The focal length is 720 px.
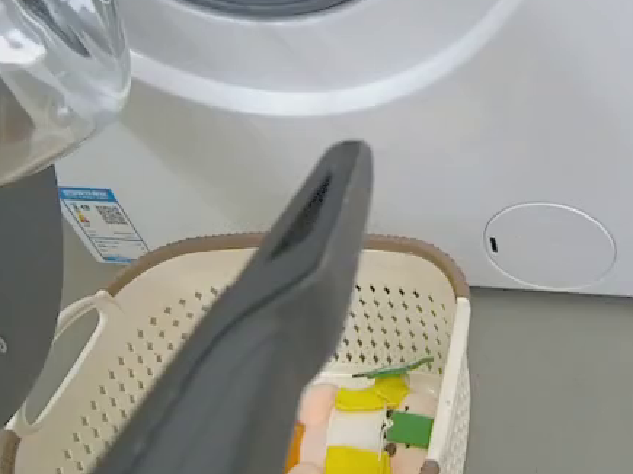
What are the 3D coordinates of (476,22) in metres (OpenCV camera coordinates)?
(0.107, -0.148, 0.474)

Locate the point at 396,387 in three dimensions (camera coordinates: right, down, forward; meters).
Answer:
(0.060, 0.109, 0.550)

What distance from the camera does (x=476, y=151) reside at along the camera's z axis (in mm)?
540

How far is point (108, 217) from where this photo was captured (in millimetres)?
783

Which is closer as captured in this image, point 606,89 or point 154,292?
point 606,89

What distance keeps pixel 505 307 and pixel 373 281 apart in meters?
0.159

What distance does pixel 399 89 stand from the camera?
0.529 m

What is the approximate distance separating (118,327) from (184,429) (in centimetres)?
57.5

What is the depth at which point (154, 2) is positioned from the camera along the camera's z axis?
57.5 cm

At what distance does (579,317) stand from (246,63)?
0.368m

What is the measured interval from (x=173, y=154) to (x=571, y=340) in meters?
0.388

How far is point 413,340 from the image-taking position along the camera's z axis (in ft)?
2.045

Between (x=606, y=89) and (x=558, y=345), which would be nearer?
(x=606, y=89)

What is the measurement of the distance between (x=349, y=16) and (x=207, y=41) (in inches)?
5.02

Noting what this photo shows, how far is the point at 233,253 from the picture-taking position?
0.630 metres

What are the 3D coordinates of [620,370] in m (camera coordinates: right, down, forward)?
(0.256, 0.117, 0.595)

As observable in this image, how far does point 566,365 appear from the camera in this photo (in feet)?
2.019

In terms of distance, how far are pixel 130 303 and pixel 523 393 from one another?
0.327 metres

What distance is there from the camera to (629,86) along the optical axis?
44.8 centimetres

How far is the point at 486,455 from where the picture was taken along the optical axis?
0.586m
